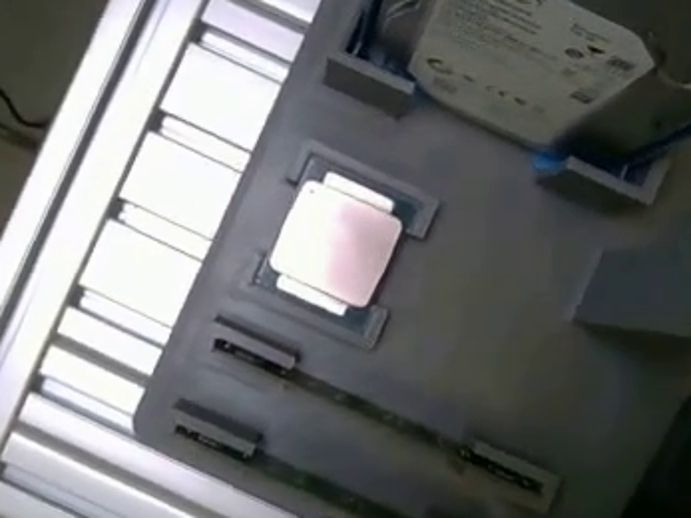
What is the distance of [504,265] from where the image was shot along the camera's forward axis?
316mm

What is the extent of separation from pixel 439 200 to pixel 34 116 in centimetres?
96.4

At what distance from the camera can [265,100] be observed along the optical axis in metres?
0.323

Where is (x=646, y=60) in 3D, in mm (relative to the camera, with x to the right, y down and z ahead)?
(77, -51, 210)

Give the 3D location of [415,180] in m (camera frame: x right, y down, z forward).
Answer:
(0.027, -0.031, 0.316)

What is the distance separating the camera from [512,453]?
1.027 ft

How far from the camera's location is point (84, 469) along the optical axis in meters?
0.317

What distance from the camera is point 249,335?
12.09 inches

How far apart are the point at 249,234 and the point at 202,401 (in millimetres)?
70

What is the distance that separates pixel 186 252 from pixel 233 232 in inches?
0.95

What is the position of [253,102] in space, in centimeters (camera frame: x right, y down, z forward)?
(-3.8, -6.3, 32.3)

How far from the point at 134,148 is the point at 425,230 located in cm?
12.3

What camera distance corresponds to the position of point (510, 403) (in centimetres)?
31.4

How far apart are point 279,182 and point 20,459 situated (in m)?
0.158

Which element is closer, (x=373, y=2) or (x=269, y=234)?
(x=373, y=2)

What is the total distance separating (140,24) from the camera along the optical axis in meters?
0.328

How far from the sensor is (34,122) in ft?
3.592

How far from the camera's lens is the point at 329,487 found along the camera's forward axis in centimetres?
31.0

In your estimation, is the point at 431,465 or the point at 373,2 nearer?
the point at 373,2

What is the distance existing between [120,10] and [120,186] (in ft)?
0.235

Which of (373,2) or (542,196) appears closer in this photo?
(373,2)
